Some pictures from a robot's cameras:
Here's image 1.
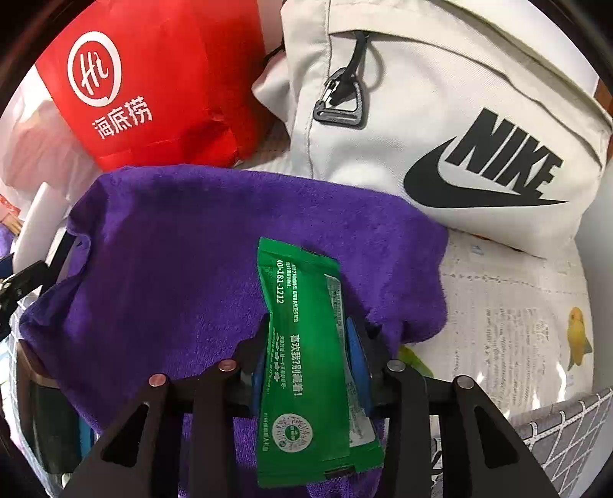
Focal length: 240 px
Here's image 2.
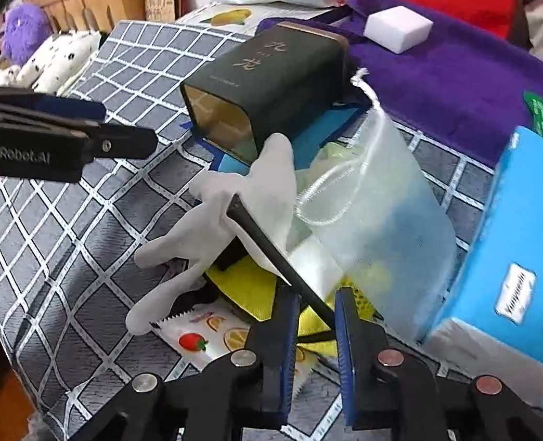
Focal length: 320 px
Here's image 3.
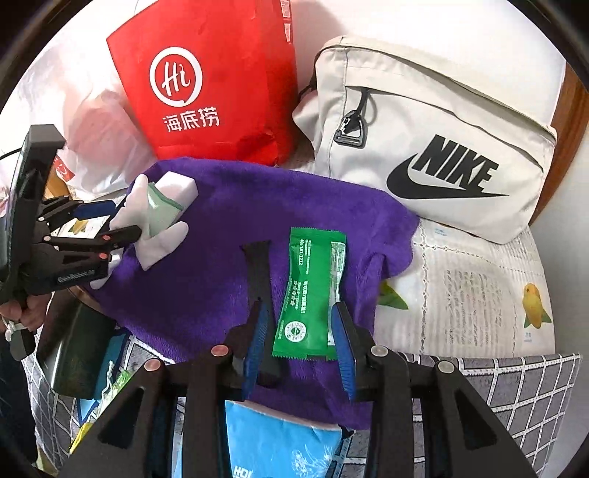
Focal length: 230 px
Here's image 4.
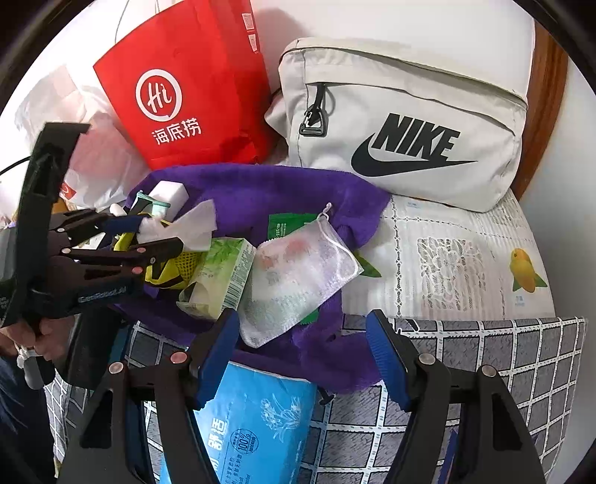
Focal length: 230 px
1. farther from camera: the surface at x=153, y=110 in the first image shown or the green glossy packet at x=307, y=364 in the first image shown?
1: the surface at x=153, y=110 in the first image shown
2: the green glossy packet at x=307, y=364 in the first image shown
1: the surface at x=153, y=110 in the first image shown
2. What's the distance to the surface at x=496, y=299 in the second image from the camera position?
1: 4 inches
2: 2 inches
1: 4 inches
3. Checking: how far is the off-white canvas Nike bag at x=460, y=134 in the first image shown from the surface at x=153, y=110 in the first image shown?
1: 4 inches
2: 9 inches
2: 9 inches
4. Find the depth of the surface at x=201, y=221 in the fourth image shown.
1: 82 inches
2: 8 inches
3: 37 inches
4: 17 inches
2: 8 inches
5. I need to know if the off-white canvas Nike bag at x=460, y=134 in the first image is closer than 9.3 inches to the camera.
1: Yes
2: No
1: Yes
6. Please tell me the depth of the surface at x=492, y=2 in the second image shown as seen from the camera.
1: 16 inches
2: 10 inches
2: 10 inches
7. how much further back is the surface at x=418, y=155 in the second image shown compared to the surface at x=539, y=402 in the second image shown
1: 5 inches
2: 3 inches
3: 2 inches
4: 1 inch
1: 5 inches
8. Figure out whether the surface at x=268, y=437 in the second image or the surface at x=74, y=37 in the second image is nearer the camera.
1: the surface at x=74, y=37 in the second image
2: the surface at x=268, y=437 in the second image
2: the surface at x=268, y=437 in the second image
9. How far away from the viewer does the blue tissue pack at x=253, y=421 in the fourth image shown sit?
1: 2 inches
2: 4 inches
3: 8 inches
2: 4 inches
